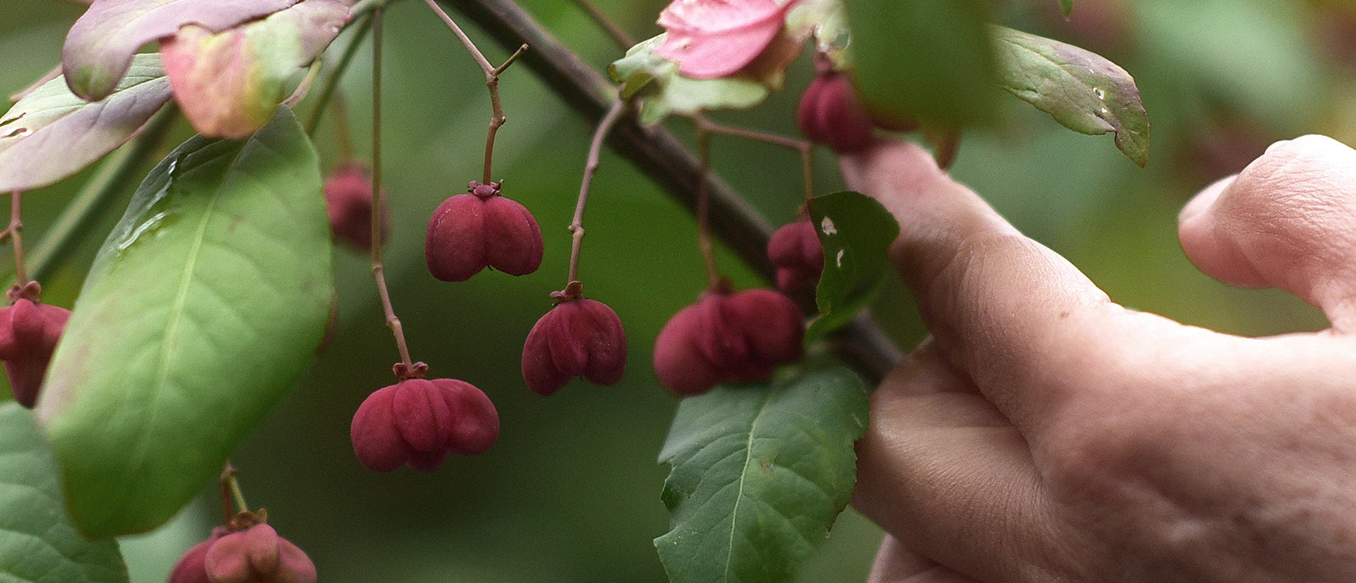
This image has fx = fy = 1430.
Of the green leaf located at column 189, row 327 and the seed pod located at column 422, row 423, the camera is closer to the green leaf.
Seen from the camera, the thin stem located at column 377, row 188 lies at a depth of sixteen centimetres.
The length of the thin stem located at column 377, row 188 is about four centimetres.
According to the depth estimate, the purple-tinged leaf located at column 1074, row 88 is sixteen centimetres from the camera.
